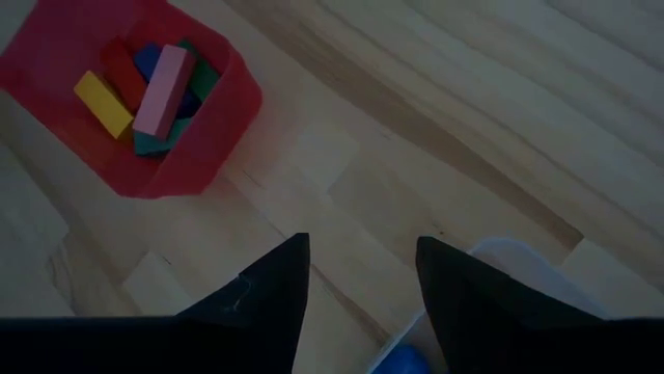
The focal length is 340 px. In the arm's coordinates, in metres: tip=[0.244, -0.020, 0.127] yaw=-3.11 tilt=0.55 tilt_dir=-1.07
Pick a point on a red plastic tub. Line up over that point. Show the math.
Red plastic tub: at (70, 26)
Where the gripper would land: (401, 238)
Gap right in the picture ≈ -0.273 m
Gap up in the picture ≈ 0.177 m
Picture right, in the arm's axes = (cos(yaw), sin(yaw)) = (cos(-3.11), sin(-3.11)) = (-1.000, -0.032)
Picture up, in the arm's axes = (-sin(yaw), cos(yaw)) = (0.032, -1.000)
Move = gap right × picture right + gap up × picture up = -0.273 × (-1.000, -0.032) + 0.177 × (0.032, -1.000) = (0.279, -0.168) m
New position = tip + move = (0.244, -0.020) + (0.279, -0.168) = (0.523, -0.188) m
Length of the move = √(0.279² + (-0.168)²) = 0.326 m
Lined up already (within 0.02 m)? 0.326 ≥ 0.02, so no
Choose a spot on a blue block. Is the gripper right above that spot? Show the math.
Blue block: at (146, 57)
Where the gripper would land: (401, 238)
Gap right in the picture ≈ -0.216 m
Gap up in the picture ≈ 0.156 m
Picture right, in the arm's axes = (cos(yaw), sin(yaw)) = (cos(-3.11), sin(-3.11)) = (-1.000, -0.032)
Picture up, in the arm's axes = (-sin(yaw), cos(yaw)) = (0.032, -1.000)
Move = gap right × picture right + gap up × picture up = -0.216 × (-1.000, -0.032) + 0.156 × (0.032, -1.000) = (0.221, -0.149) m
New position = tip + move = (0.244, -0.020) + (0.221, -0.149) = (0.465, -0.169) m
Length of the move = √(0.221² + (-0.149)²) = 0.267 m
Lined up (within 0.02 m)? 0.267 ≥ 0.02, so no
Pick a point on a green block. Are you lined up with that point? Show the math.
Green block: at (203, 78)
Where the gripper would land: (401, 238)
Gap right in the picture ≈ -0.158 m
Gap up in the picture ≈ 0.130 m
Picture right, in the arm's axes = (cos(yaw), sin(yaw)) = (cos(-3.11), sin(-3.11)) = (-1.000, -0.032)
Picture up, in the arm's axes = (-sin(yaw), cos(yaw)) = (0.032, -1.000)
Move = gap right × picture right + gap up × picture up = -0.158 × (-1.000, -0.032) + 0.130 × (0.032, -1.000) = (0.162, -0.125) m
New position = tip + move = (0.244, -0.020) + (0.162, -0.125) = (0.406, -0.145) m
Length of the move = √(0.162² + (-0.125)²) = 0.205 m
Lined up (within 0.02 m)? 0.205 ≥ 0.02, so no
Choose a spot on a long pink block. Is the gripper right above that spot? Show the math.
Long pink block: at (156, 115)
Where the gripper would land: (401, 238)
Gap right in the picture ≈ -0.188 m
Gap up in the picture ≈ 0.095 m
Picture right, in the arm's axes = (cos(yaw), sin(yaw)) = (cos(-3.11), sin(-3.11)) = (-1.000, -0.032)
Picture up, in the arm's axes = (-sin(yaw), cos(yaw)) = (0.032, -1.000)
Move = gap right × picture right + gap up × picture up = -0.188 × (-1.000, -0.032) + 0.095 × (0.032, -1.000) = (0.191, -0.089) m
New position = tip + move = (0.244, -0.020) + (0.191, -0.089) = (0.435, -0.109) m
Length of the move = √(0.191² + (-0.089)²) = 0.211 m
Lined up (within 0.02 m)? 0.211 ≥ 0.02, so no
